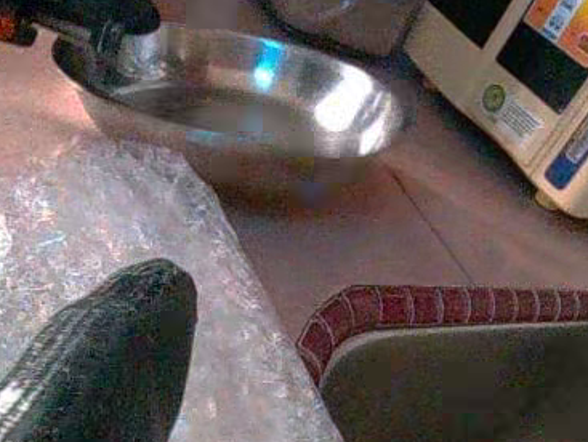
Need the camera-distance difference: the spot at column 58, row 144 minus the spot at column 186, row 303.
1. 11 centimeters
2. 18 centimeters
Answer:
2. 18 centimeters
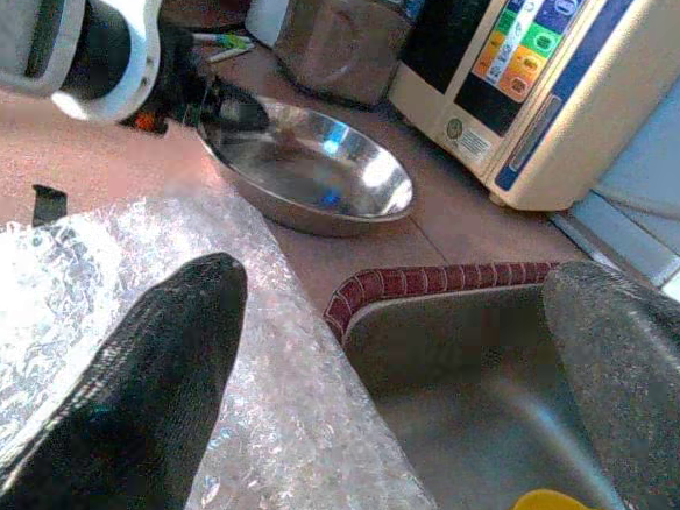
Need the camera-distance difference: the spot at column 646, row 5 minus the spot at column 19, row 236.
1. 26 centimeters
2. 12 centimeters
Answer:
2. 12 centimeters
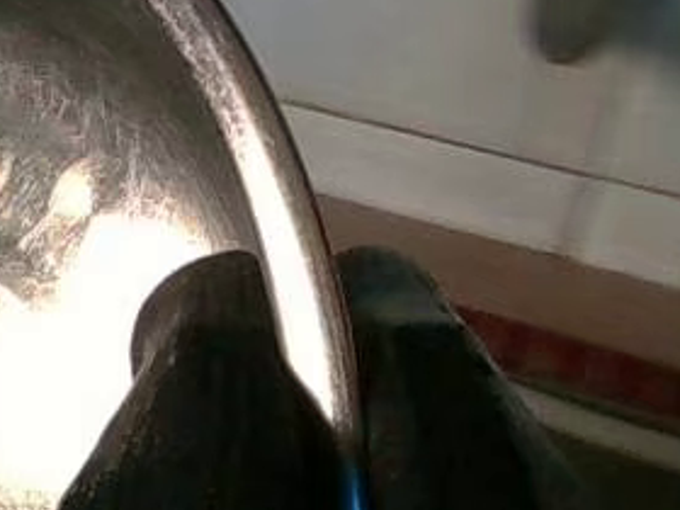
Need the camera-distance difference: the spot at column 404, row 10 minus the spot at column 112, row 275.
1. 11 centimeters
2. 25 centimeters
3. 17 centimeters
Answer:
2. 25 centimeters
